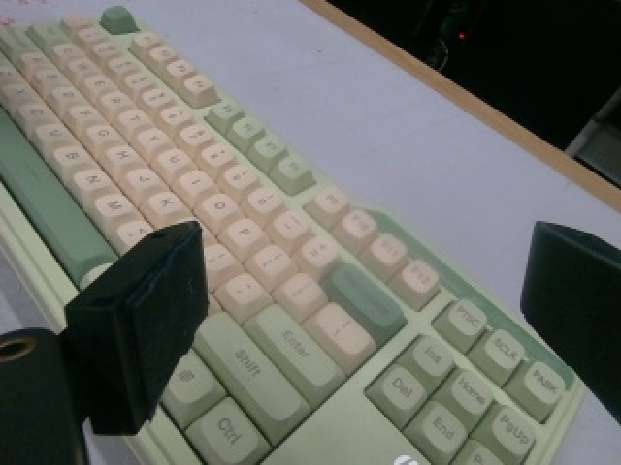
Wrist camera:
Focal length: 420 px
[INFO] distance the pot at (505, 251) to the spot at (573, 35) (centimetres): Not visible.
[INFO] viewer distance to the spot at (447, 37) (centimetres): 178
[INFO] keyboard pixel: (162, 165)
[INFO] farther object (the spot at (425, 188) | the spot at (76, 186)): spot at (425, 188)
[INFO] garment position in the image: Not in the image.
